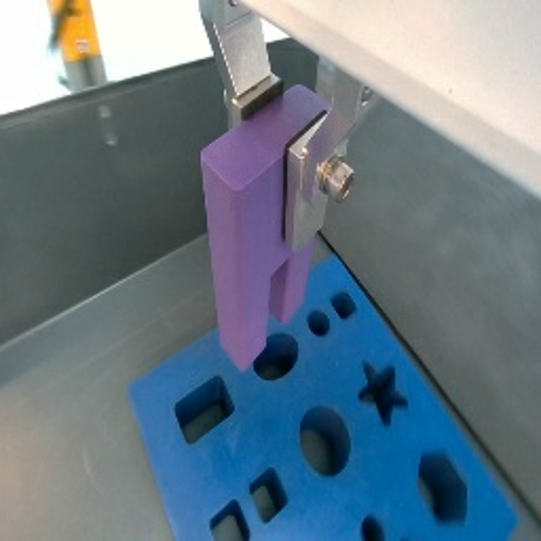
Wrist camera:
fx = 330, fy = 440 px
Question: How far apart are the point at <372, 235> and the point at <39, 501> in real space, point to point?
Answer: About 0.381 m

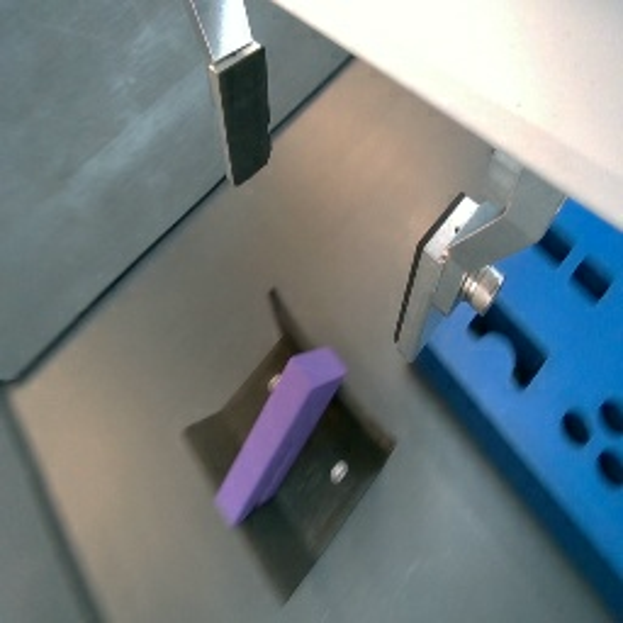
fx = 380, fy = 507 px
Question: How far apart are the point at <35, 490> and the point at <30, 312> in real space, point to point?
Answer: About 0.121 m

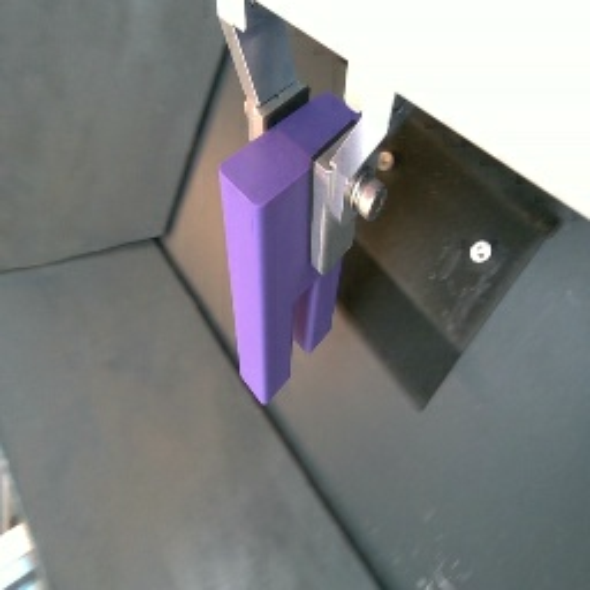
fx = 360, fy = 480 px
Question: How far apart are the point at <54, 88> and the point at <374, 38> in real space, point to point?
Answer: About 0.361 m

